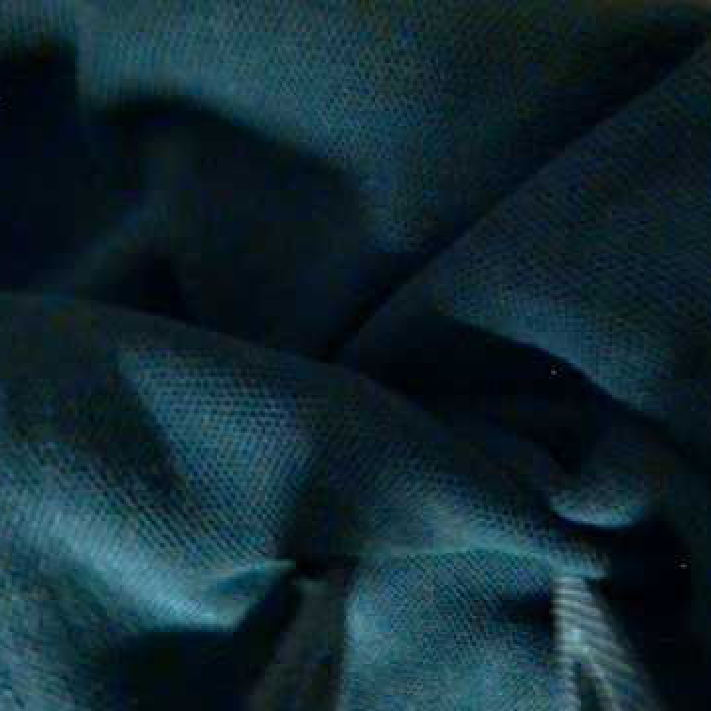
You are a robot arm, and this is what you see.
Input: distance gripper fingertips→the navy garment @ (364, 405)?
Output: 37 mm
